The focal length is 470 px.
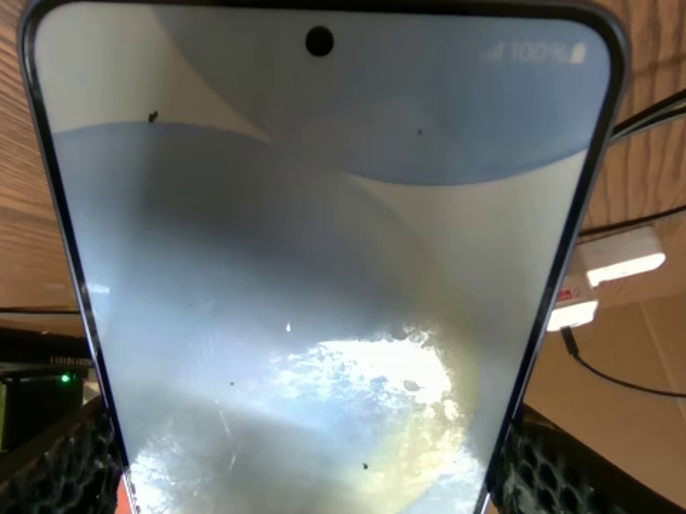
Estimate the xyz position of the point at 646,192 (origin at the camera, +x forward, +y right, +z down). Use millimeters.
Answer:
(309, 196, -42)

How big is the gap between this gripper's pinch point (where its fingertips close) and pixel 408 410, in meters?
0.023

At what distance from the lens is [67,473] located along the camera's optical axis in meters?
0.069

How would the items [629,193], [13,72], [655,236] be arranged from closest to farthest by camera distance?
[13,72]
[629,193]
[655,236]

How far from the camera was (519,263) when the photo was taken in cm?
7.0

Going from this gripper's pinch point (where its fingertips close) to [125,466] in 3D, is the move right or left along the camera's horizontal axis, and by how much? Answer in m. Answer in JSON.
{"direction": "left", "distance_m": 0.037}

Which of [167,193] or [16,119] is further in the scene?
[16,119]

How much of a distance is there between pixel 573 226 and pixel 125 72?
64 millimetres

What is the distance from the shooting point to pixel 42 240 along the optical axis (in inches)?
9.33

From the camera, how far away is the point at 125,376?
7.9cm

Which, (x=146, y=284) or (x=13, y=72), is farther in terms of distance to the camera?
(x=13, y=72)

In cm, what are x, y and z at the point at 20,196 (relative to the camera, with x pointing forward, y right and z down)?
(19.6, -14.3, -2.7)

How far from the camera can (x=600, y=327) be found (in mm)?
729

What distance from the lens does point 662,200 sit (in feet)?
1.075

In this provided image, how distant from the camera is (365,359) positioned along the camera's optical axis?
0.077 m

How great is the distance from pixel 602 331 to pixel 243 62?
795 mm

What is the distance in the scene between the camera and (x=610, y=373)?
70.9 centimetres

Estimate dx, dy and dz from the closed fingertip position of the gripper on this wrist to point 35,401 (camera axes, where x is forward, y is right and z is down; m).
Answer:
(0.278, -0.253, 0.088)

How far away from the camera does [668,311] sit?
0.700 m

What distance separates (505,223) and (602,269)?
1.189ft

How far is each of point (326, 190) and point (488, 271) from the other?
2.7 cm

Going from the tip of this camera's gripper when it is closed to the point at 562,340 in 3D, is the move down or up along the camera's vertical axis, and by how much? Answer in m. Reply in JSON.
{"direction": "down", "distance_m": 0.097}

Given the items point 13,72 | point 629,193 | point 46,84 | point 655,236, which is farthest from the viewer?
point 655,236

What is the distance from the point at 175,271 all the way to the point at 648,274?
61.0cm

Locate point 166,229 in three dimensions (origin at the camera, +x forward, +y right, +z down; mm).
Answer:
(67, -26, -4)

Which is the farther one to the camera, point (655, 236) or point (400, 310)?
point (655, 236)
